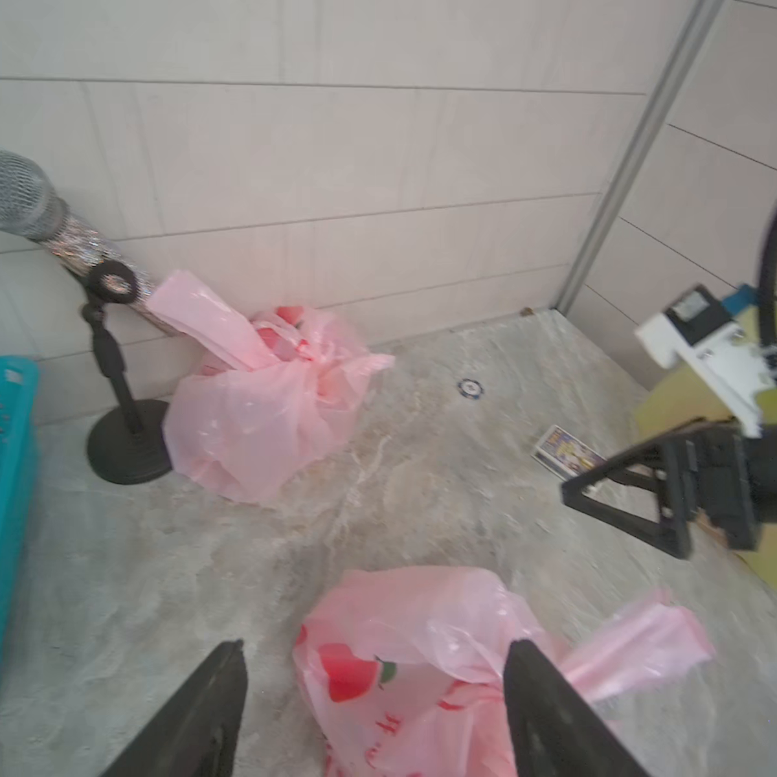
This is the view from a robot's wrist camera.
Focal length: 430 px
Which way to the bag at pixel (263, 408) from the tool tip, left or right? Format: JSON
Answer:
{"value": "left"}
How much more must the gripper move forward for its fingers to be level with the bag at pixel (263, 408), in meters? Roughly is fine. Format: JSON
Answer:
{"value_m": 0.32}
